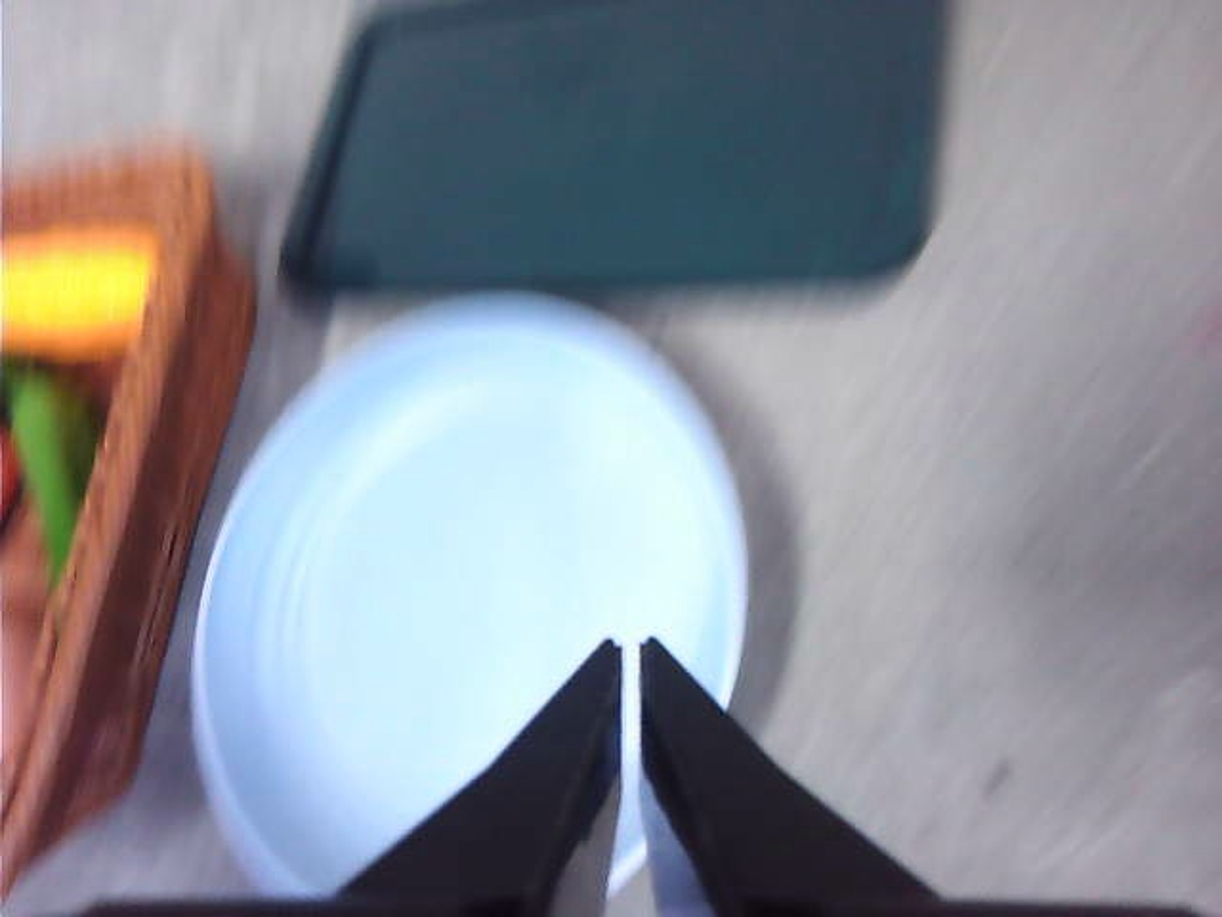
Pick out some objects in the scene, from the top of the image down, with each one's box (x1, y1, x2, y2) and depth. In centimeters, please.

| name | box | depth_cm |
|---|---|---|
| dark green tray | [283, 0, 945, 292] | 33.9 |
| brown wooden box | [0, 149, 254, 894] | 29.4 |
| yellow corn | [0, 225, 157, 361] | 35.5 |
| light blue plate | [193, 294, 747, 894] | 29.8 |
| green pepper | [4, 361, 99, 585] | 34.6 |
| red vegetable | [0, 428, 19, 523] | 38.2 |

